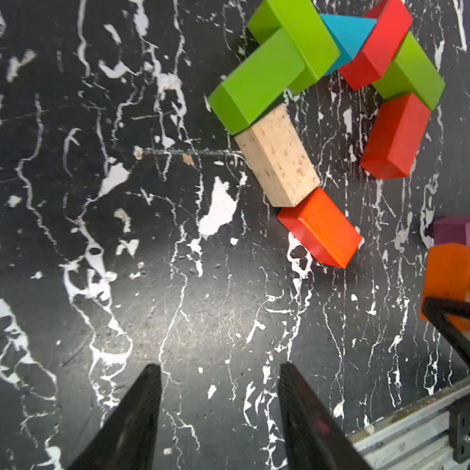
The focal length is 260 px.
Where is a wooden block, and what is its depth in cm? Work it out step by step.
Location: (270, 144)
Endpoints: (259, 120), (302, 199)
Apparent size = sqrt((302 - 259)^2 + (199 - 120)^2) = 90 px
Real size ≈ 5.8 cm
Distance = focal length * real size / apparent size = 260 * 5.8 / 90 = 16.8 cm
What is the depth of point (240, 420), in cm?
21.2
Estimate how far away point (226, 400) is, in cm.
20.7
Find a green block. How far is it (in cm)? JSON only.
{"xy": [411, 75], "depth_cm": 21.3}
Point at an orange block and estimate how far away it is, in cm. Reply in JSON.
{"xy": [314, 221], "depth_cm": 19.0}
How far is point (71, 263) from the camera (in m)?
0.161
